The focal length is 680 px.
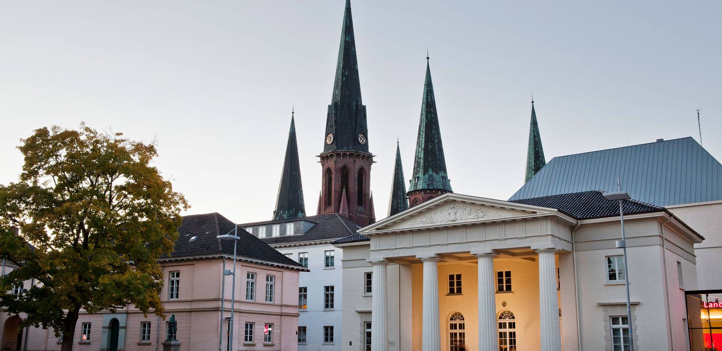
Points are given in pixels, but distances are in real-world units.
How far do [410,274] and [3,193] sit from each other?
22.5 metres

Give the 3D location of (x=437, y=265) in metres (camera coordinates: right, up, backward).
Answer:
(4.28, -5.07, -38.09)

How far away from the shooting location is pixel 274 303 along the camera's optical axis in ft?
161

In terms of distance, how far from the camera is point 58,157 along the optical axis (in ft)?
112

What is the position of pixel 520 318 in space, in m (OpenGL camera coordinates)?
(8.98, -8.04, -38.16)

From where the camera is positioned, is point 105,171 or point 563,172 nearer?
point 105,171

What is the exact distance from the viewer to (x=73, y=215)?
33.1m

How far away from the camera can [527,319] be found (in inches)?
1494

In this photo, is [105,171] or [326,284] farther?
[326,284]

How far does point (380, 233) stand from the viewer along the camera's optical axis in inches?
1549

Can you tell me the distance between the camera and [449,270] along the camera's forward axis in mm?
41531

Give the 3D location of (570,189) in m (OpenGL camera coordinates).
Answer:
(15.90, -1.03, -51.47)

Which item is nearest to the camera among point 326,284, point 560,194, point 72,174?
point 72,174

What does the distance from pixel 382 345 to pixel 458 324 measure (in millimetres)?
5117

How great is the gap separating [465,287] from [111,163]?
21.3 m

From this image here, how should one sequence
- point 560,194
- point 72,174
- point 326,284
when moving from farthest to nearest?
point 326,284, point 560,194, point 72,174

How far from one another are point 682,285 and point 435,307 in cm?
1340

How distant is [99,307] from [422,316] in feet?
58.1

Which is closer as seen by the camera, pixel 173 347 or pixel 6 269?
pixel 173 347

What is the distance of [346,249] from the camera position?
145ft

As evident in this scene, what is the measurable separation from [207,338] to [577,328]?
901 inches

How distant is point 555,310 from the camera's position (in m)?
33.1

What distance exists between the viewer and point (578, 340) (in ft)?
111
